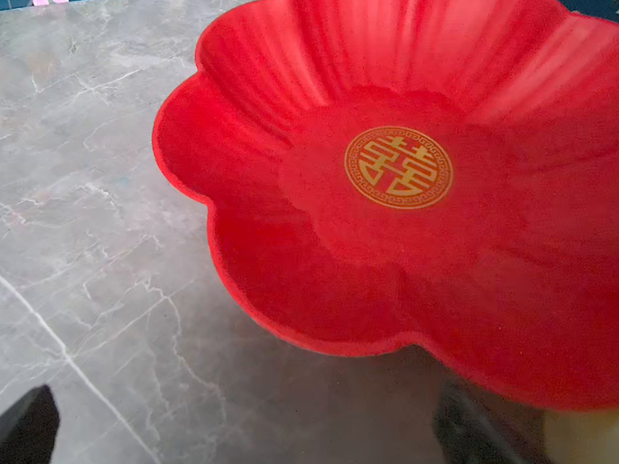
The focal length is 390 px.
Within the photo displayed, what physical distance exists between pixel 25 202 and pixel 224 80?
13.8 cm

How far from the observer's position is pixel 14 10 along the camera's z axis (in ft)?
1.038

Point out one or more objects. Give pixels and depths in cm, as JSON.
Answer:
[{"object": "red flower-shaped plastic plate", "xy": [384, 29], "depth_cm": 25.7}]

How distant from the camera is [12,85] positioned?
0.262 metres

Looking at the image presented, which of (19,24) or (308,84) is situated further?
(19,24)

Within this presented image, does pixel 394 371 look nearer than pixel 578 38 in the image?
Yes

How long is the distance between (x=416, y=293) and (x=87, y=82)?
0.873 feet

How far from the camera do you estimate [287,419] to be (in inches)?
6.44

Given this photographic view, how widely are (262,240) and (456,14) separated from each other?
0.598ft

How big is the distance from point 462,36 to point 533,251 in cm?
13.1

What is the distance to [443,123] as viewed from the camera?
25.1 cm

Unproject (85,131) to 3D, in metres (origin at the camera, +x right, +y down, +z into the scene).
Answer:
(-0.153, -0.064, 0.239)

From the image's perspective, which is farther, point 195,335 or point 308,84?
point 308,84

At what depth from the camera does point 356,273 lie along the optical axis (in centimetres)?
19.4

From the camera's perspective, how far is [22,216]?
0.662 ft

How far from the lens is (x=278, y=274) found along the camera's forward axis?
0.572ft

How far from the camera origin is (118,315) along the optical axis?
0.584 ft

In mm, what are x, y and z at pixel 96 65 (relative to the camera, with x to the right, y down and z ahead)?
(-171, -125, 276)
